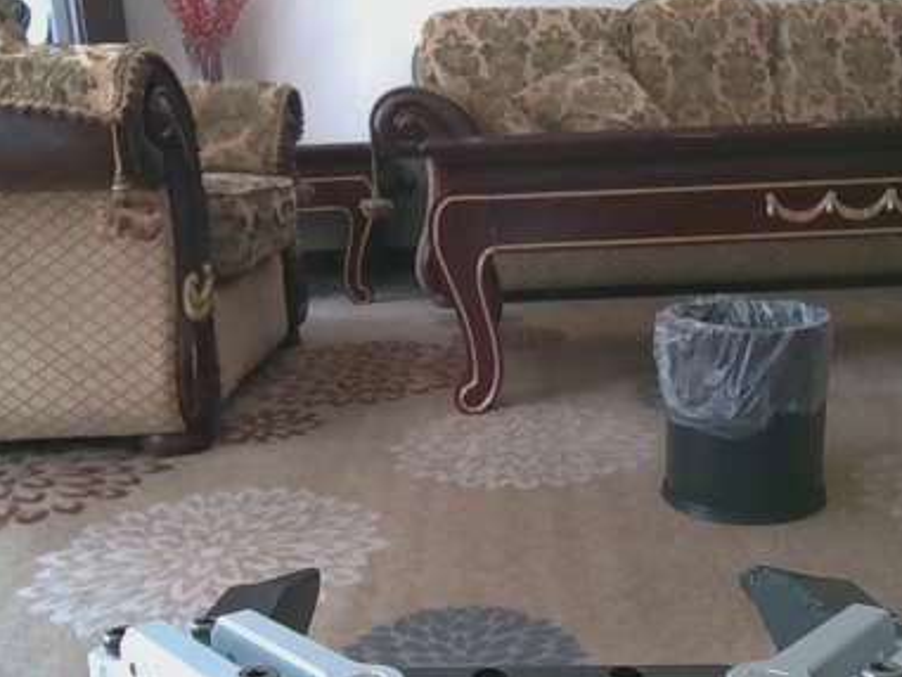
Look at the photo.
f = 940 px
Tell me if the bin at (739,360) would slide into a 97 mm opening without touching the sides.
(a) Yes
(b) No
(b)
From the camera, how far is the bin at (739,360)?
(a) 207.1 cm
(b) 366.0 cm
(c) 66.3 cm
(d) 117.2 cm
(d)
